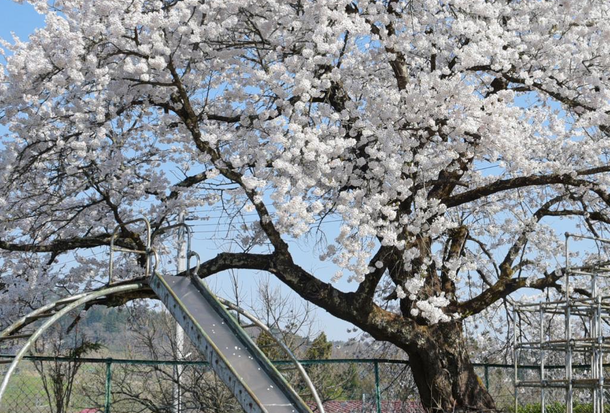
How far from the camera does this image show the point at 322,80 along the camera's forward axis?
1418 cm

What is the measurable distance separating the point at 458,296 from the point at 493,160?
3.55 meters

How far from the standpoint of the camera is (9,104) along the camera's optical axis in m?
15.3

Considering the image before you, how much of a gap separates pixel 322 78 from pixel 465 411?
6366 mm

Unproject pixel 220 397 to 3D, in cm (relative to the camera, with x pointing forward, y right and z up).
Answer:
(1748, -145, -333)

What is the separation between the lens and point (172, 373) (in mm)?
18306

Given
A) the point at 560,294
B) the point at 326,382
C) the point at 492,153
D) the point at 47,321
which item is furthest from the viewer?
the point at 326,382

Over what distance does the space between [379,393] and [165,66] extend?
7737mm

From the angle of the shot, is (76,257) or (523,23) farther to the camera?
(76,257)

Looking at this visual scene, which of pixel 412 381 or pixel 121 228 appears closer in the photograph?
pixel 121 228

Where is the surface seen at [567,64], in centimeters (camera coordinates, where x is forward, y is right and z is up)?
(1480, 413, 223)

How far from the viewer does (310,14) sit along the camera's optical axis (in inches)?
551

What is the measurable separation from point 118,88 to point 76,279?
4285mm

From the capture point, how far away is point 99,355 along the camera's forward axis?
88.7ft

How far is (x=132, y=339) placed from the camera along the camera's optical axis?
1025 inches

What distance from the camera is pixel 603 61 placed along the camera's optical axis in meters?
15.0

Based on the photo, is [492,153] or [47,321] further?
[492,153]

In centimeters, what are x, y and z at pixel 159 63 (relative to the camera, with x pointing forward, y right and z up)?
(1382, -204, 203)

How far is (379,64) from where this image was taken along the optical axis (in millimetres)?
15704

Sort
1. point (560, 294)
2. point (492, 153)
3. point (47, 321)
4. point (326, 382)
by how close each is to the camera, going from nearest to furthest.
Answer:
point (47, 321)
point (492, 153)
point (560, 294)
point (326, 382)

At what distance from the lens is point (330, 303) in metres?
16.1

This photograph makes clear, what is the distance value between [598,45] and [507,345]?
8.14 metres

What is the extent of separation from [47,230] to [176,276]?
4472mm
